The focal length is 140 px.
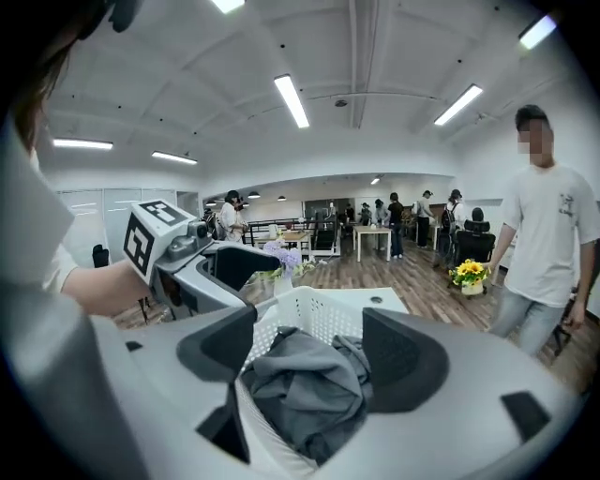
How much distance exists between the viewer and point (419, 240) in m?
3.908

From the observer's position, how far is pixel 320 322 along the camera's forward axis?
328 millimetres

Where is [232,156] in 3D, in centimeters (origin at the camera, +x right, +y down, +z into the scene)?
(-233.4, -272.6, 396.2)

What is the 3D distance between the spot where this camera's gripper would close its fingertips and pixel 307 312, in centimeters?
28.7

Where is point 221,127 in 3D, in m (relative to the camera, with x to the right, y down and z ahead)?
(-2.218, -3.021, 2.890)

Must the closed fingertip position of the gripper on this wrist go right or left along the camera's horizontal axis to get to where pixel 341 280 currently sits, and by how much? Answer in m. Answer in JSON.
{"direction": "right", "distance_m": 0.670}

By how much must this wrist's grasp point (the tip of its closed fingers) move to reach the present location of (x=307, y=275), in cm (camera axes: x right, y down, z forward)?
(6.7, 66.6, 264.0)

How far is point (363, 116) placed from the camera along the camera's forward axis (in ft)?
8.682

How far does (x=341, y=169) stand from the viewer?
341.4cm

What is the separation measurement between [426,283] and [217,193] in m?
6.173

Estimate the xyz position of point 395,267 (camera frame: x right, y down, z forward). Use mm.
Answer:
(1962, 618, 2706)

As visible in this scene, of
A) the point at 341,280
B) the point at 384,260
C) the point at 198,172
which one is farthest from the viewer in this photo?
the point at 198,172

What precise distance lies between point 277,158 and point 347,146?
6.377 ft

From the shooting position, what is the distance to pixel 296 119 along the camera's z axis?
1.969 meters

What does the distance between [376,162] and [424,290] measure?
10.306 ft

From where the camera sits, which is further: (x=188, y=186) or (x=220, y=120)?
(x=188, y=186)

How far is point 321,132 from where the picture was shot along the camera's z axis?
329.5cm

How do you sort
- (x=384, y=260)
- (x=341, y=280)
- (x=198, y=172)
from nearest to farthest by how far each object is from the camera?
(x=341, y=280), (x=384, y=260), (x=198, y=172)

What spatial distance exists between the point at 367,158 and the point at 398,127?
136.9 centimetres

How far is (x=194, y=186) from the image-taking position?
13.466 ft

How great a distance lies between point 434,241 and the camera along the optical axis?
3615 mm

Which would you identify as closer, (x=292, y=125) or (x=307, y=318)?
(x=307, y=318)

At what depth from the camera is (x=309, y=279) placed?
253.6 centimetres

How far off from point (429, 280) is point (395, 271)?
2.294 feet

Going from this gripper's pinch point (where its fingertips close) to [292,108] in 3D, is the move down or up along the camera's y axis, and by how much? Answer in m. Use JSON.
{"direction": "up", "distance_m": 2.028}

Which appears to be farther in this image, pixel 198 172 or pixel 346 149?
pixel 198 172

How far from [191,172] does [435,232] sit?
8.361 metres
